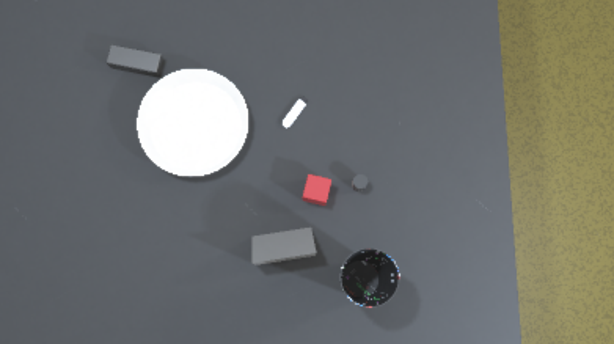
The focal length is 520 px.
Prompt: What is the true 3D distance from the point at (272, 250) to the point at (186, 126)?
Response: Approx. 0.21m.

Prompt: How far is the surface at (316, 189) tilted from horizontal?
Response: Approx. 1°.

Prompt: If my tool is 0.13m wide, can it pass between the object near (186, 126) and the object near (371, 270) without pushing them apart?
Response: Yes.

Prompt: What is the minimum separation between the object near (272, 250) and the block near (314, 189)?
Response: Approx. 0.03m.

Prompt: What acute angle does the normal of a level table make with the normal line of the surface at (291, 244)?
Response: Approx. 54°.

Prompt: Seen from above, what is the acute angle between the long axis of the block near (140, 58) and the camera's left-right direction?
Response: Approx. 12°.

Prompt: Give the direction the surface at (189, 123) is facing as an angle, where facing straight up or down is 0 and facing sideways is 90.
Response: Approx. 0°.

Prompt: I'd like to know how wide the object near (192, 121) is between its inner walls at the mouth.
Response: Approx. 0.14m.

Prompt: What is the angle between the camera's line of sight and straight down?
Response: Approx. 13°.

